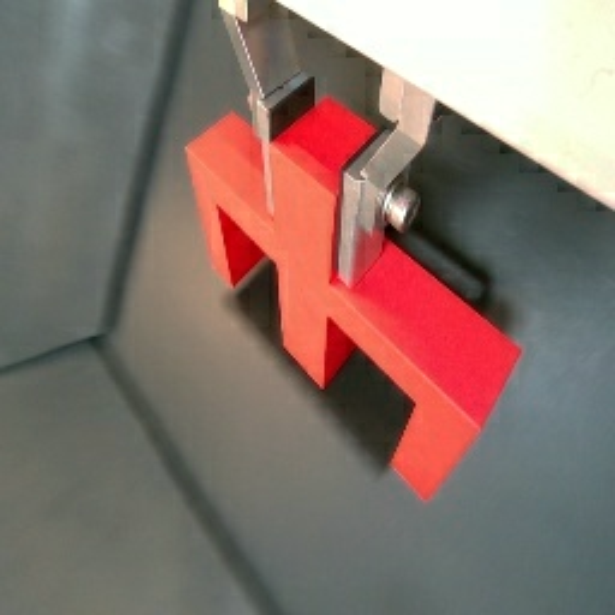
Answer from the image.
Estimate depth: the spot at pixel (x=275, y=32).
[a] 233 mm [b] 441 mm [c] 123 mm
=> [c] 123 mm
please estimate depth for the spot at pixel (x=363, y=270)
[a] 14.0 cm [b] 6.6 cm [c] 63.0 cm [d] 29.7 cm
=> [a] 14.0 cm
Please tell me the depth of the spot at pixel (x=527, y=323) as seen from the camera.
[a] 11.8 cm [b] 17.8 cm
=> [b] 17.8 cm
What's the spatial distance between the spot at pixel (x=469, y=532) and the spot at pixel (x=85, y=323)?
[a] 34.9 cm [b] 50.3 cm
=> [a] 34.9 cm
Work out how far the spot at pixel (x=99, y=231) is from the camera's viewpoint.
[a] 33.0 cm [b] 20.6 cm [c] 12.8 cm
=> [a] 33.0 cm
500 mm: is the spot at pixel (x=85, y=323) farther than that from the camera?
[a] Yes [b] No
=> [b] No
